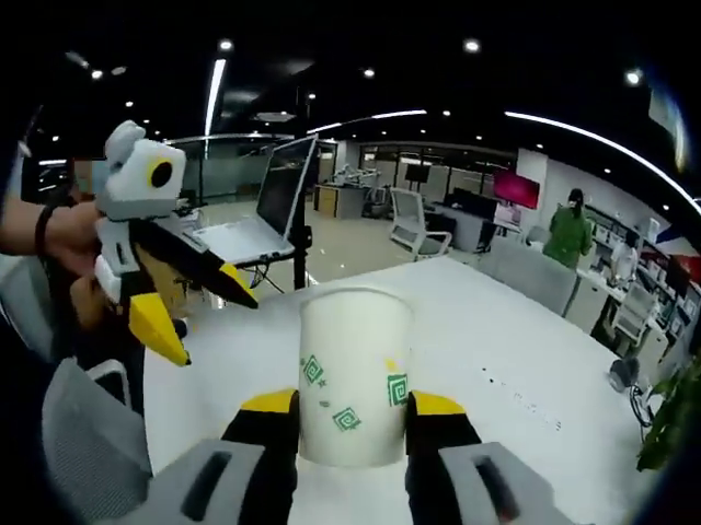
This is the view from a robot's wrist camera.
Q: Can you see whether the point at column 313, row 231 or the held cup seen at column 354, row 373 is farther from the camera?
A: point at column 313, row 231
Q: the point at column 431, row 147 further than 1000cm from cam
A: no
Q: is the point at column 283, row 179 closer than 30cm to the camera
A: no
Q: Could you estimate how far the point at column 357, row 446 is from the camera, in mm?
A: 73
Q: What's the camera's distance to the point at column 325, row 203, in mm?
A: 4870
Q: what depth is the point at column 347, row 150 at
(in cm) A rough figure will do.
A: 541
